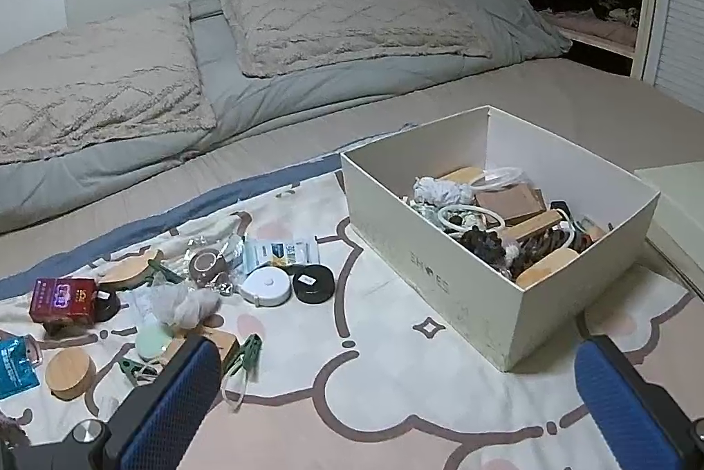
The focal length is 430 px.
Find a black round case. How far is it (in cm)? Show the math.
Position in the image: (312, 283)
Edge pixels: (292, 287), (334, 278)
Apparent size = √((334 - 292)² + (287 - 278)²) = 43 px
Physical size ≈ 4.9 cm
Depth = focal length × physical size / apparent size = 430 × 4.9 / 43 = 49.0 cm
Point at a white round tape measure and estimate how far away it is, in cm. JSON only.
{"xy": [269, 285], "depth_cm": 47.3}
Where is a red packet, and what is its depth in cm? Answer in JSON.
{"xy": [63, 300], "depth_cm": 39.1}
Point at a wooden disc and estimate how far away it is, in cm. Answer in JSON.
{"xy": [70, 373], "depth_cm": 34.5}
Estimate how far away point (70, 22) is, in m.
0.803
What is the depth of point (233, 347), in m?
0.400
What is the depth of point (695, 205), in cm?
54.1
